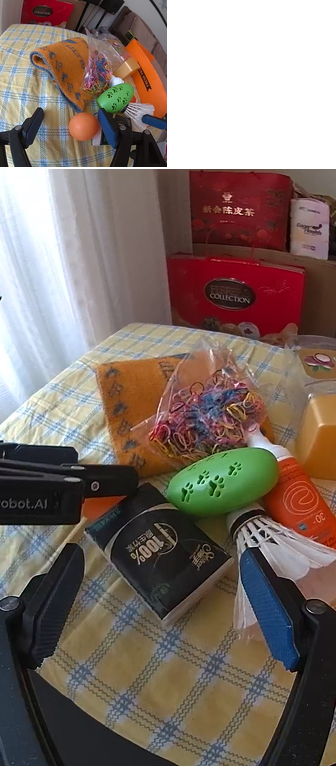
### I need to know which is nearer the camera, the orange ball near (83, 126) or the surface at (19, 132). Tell me briefly.
the surface at (19, 132)

### From where this photo was taken, how far away is the surface at (101, 25)? Tell me briefly.
Around 95.4 cm.

### Does the surface at (6, 152) lie beyond 3 cm of the camera? (Y/N)
Y.

### Is the surface at (3, 100) or the surface at (145, 94) the nearer one? Tell me briefly.
That's the surface at (3, 100).

### Checking: how far is the yellow-and-blue checked cloth near (11, 81) from my camera right now? Tell me briefly.
11.3 cm from the camera.

### depth of the surface at (125, 50)
Tell me briefly.
Close to 22.1 cm.

### If I drew a straight line from the orange ball near (83, 126) to the yellow-and-blue checked cloth near (11, 81), how long would it be? Tell me briefly.
Straight line: 12.5 cm.

### Report the depth value at the surface at (132, 73). Tell me briefly.
About 21.1 cm from the camera.

